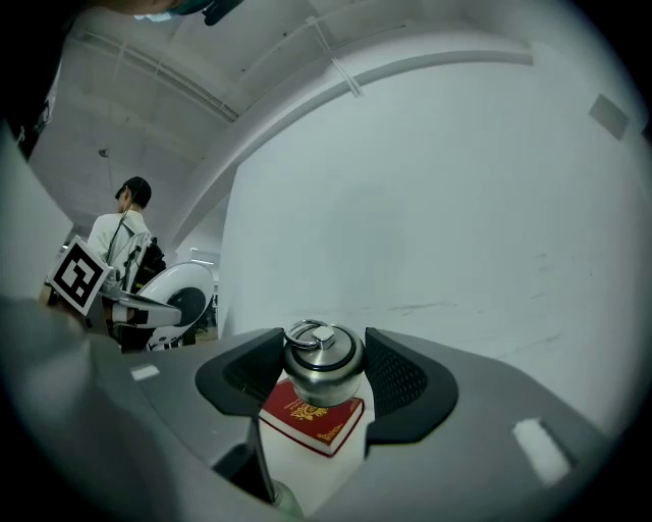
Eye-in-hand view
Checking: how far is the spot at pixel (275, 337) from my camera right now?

Close to 3.1 inches.

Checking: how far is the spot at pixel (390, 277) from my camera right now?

Close to 14.3 inches.

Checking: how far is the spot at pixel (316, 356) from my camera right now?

Close to 2.9 inches.

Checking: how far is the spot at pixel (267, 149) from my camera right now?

Close to 33.5 inches.

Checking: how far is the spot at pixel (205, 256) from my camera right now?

Close to 154.9 inches.

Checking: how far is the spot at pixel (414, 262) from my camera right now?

Close to 13.4 inches.

